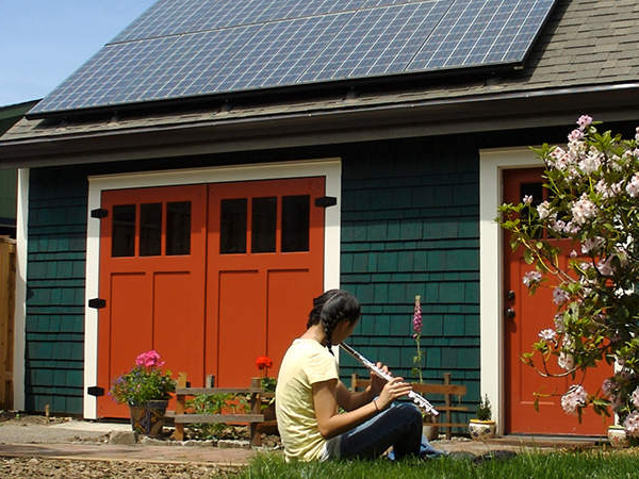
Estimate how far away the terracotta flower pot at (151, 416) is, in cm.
750.0
